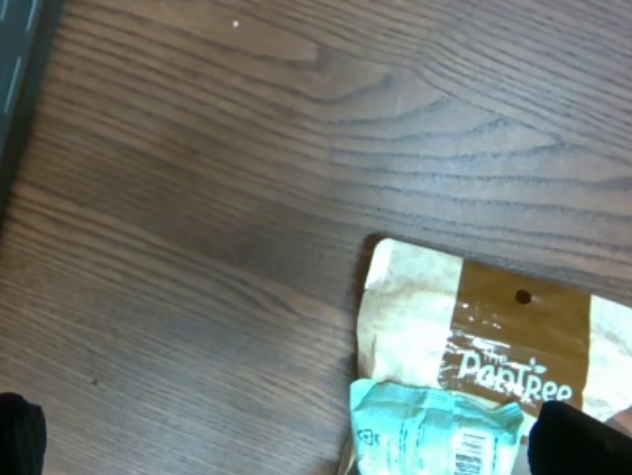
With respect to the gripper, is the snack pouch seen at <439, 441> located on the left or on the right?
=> right
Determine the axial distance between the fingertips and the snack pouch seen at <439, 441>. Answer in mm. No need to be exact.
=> 100 millimeters
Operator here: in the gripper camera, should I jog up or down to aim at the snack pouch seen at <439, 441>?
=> down
